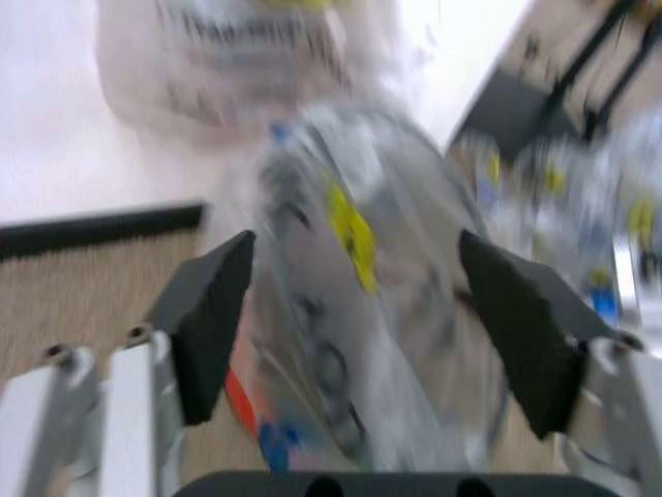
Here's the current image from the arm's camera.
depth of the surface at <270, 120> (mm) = 445
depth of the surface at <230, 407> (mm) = 482
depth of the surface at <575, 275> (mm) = 869
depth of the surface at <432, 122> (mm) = 732
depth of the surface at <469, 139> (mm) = 986
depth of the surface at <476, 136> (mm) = 978
